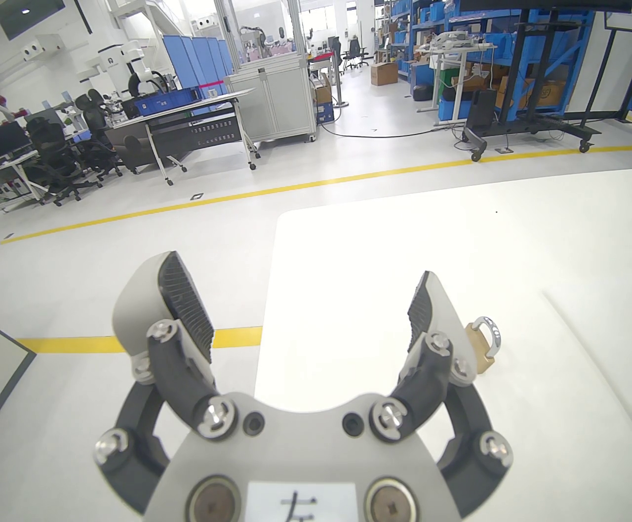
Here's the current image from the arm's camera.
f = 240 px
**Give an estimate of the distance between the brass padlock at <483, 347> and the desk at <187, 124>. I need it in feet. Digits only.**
10.2

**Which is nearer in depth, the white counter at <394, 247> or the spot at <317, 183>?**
white counter at <394, 247>

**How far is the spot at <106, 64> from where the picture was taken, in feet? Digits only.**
8.7

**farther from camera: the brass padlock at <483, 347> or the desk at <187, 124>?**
desk

